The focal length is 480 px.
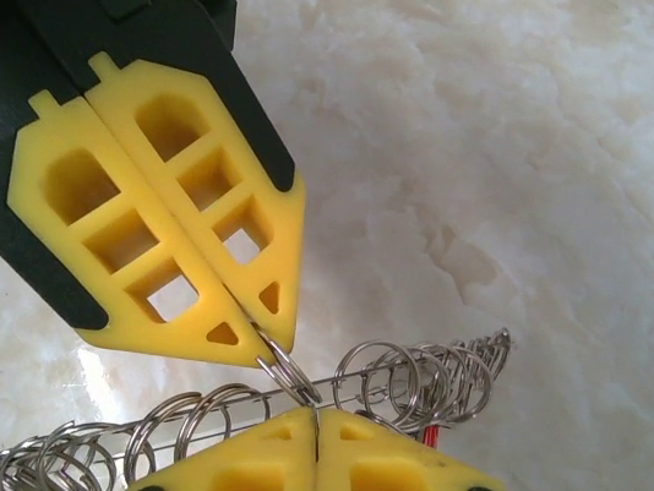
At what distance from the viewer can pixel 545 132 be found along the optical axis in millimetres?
292

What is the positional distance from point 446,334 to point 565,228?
0.09 meters

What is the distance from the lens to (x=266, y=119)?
9.4 cm

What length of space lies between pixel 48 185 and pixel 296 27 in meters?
0.29

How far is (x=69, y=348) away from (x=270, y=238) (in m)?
0.20

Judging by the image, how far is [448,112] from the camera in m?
0.30

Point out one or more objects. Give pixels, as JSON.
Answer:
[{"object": "keyring", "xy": [414, 376]}]

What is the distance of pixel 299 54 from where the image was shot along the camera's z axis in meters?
0.33

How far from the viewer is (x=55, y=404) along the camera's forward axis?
0.764ft

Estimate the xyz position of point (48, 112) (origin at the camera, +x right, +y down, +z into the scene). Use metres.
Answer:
(-0.047, -0.022, 0.079)

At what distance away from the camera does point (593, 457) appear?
21.6 centimetres

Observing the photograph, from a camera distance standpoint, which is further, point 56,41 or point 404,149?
point 404,149

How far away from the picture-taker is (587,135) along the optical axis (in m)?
0.29

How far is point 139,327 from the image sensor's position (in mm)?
88

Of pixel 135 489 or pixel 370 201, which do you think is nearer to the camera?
pixel 135 489

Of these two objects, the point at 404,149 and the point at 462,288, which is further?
the point at 404,149

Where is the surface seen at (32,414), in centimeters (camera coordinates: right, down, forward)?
(-14.5, 8.3, 23.1)
